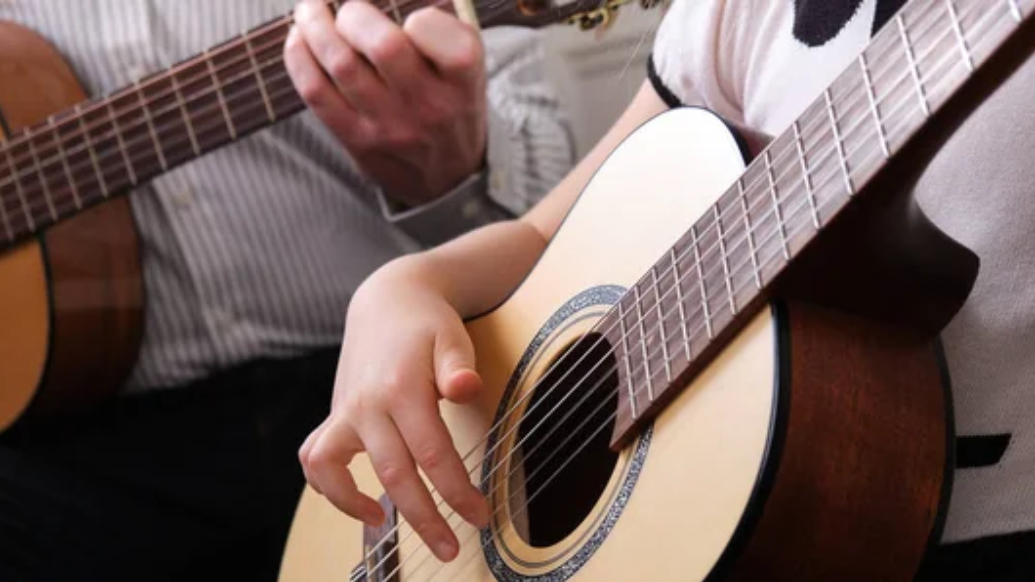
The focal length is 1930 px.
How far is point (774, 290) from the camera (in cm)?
74.0
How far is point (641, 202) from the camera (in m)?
0.86
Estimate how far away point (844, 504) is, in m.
0.73
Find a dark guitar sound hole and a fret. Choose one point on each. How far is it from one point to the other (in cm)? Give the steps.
Dark guitar sound hole: at (565, 444), depth ≈ 86.3 cm
Fret: at (661, 321), depth ≈ 79.2 cm
Gap across the image ≈ 6.4 cm
Depth gap = 86.3 - 79.2 = 7.1 cm
Total distance = √(gap across the image² + depth gap²) = √(6.4² + 7.1²) = 9.6 cm
